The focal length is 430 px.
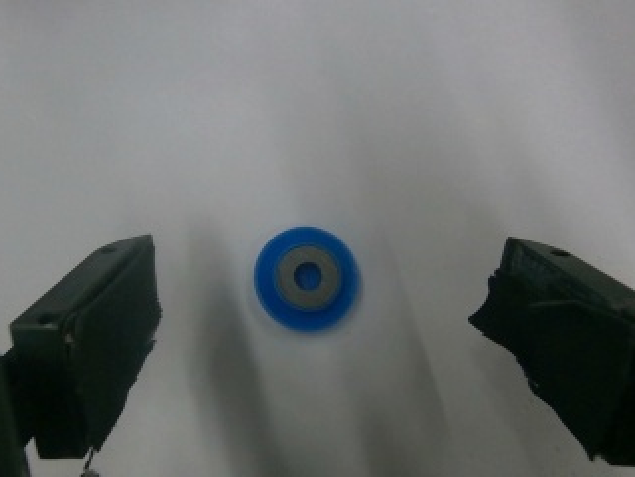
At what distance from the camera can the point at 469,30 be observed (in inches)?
6.08

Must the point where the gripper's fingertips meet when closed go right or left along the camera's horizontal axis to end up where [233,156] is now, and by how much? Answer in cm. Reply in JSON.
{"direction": "left", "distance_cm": 2.6}

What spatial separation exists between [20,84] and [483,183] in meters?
0.154

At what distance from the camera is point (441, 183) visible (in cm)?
14.0

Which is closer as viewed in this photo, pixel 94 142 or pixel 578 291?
pixel 578 291

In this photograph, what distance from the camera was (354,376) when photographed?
124 millimetres

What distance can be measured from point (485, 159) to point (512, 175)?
0.033 feet

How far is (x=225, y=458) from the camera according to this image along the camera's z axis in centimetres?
11.5

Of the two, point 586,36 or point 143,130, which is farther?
point 586,36

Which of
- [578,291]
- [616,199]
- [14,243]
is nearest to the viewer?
[578,291]

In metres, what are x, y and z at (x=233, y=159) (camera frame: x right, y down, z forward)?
(-0.027, -0.025, 0.135)

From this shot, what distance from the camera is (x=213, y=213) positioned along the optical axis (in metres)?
0.130

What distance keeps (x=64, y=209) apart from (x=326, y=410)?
98mm

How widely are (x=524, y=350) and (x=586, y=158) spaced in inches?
3.52

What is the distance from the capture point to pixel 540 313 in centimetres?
8.3

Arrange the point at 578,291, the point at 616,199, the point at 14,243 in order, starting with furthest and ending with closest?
the point at 616,199 → the point at 14,243 → the point at 578,291

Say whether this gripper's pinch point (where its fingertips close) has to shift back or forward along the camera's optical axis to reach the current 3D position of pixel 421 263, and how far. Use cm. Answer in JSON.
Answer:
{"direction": "forward", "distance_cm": 2.1}

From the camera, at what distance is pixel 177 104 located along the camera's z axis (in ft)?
0.450

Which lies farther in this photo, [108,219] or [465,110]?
[465,110]

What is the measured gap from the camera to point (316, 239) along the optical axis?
12.4cm

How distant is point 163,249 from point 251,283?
0.093ft

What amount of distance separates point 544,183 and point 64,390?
0.143 metres

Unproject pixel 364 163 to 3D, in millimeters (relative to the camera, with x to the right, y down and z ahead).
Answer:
(14, -24, 139)

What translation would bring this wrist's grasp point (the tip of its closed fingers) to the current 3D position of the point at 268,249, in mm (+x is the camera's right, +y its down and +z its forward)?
(-13, -3, 9)

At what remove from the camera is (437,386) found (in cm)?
12.6

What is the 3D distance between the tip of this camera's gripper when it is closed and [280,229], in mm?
23

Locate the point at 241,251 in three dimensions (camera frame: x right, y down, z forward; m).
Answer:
(-0.023, 0.004, 0.128)
